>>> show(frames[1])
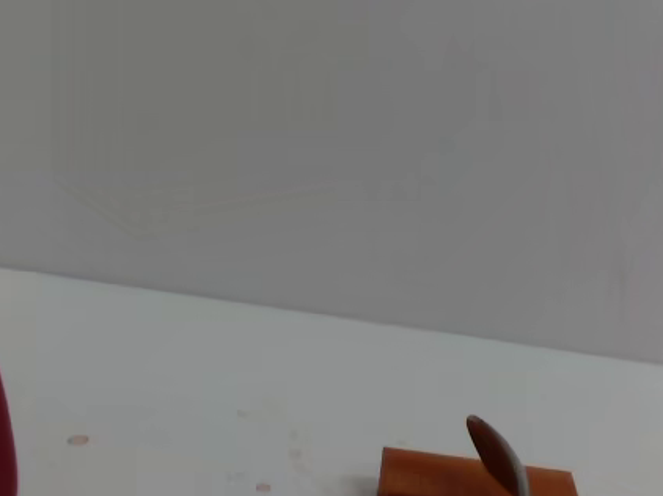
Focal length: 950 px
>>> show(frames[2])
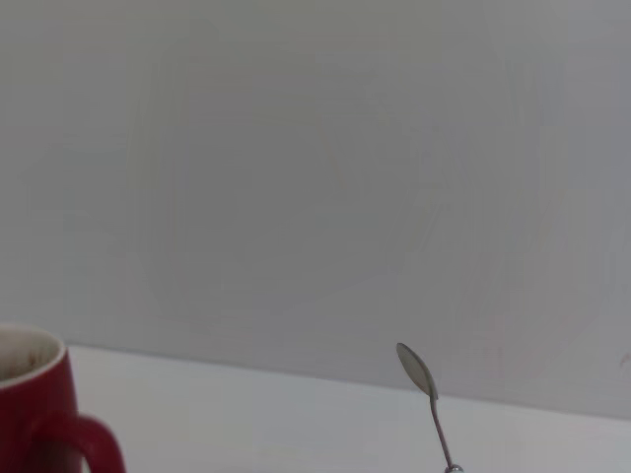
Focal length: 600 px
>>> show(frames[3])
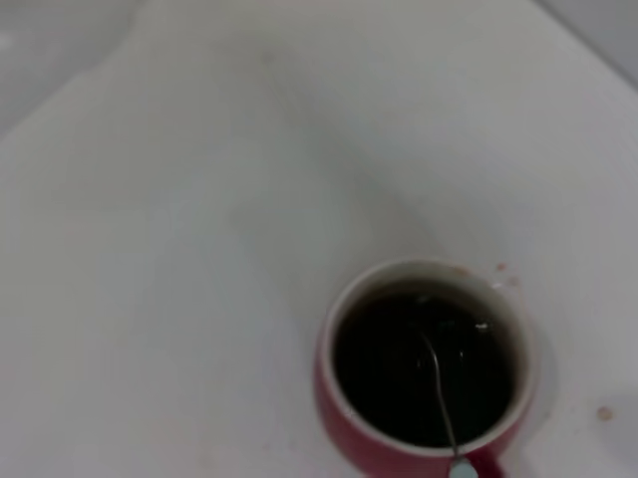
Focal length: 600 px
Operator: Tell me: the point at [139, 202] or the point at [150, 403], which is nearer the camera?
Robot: The point at [150, 403]
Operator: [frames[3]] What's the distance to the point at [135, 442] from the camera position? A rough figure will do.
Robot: Approx. 12 inches
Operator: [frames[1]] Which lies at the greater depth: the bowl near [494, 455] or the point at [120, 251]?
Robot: The point at [120, 251]
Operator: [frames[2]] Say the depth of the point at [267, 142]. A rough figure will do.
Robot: Approx. 17 inches
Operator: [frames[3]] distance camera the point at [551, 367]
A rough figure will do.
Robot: Approx. 12 inches
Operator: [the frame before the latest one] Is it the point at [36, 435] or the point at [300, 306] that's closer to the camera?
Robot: The point at [36, 435]
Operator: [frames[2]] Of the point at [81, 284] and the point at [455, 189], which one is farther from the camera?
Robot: The point at [81, 284]
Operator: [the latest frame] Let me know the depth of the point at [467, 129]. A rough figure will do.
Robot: Approx. 15 inches
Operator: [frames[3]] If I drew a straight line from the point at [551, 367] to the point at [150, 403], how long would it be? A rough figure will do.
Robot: Approx. 8 inches
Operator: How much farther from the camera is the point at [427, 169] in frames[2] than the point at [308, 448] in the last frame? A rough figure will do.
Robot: 5 inches
